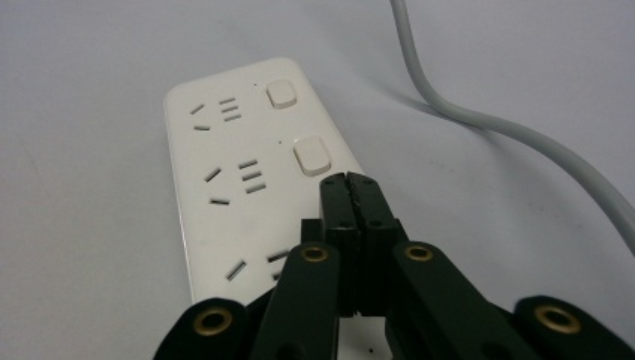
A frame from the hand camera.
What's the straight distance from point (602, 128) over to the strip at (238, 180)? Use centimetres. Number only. 18.3
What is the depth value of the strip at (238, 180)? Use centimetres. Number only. 12.5
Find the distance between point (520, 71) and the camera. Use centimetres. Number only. 19.6
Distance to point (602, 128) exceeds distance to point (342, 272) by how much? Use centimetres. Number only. 9.1
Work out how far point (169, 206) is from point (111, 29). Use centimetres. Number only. 19.4
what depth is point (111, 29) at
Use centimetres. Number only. 25.9
